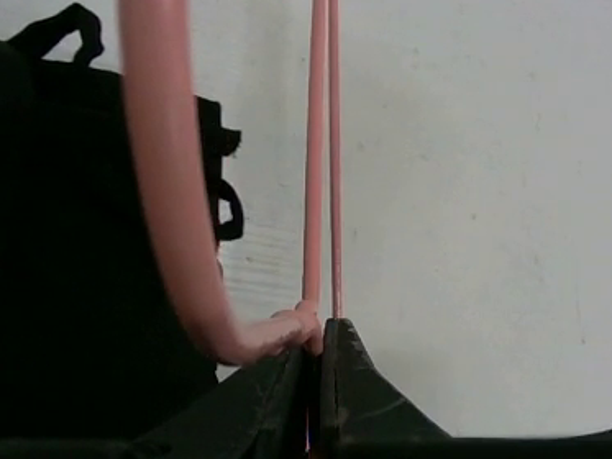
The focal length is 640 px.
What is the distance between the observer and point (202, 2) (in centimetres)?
28.4

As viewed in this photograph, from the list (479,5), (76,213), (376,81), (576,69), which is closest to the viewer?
(76,213)

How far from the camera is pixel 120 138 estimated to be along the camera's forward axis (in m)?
0.205

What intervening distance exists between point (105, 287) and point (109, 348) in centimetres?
1.9

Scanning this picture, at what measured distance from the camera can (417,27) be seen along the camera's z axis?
14.02 inches

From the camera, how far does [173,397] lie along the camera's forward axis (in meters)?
0.212

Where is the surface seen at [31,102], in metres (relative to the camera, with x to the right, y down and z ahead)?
(-0.077, -0.036, 0.188)

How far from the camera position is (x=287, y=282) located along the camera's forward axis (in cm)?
28.7

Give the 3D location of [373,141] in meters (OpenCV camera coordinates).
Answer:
(0.034, -0.044, 0.326)

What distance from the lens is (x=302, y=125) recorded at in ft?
0.998

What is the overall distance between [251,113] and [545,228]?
21.1 centimetres

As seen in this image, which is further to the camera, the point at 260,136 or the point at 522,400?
the point at 522,400

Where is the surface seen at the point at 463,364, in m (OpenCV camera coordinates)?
(0.085, 0.073, 0.340)

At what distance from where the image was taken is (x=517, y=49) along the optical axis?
0.404 meters

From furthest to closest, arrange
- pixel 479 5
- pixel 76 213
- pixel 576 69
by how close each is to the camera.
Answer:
pixel 576 69, pixel 479 5, pixel 76 213

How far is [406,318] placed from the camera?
0.322 m

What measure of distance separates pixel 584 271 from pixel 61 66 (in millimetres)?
344

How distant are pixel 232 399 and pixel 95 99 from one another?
0.141m

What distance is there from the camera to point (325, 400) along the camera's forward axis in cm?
9.6

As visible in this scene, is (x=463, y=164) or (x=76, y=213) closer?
(x=76, y=213)

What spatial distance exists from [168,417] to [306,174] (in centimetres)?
13.2

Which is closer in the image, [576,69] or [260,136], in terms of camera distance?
[260,136]

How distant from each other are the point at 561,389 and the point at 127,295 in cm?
29.0
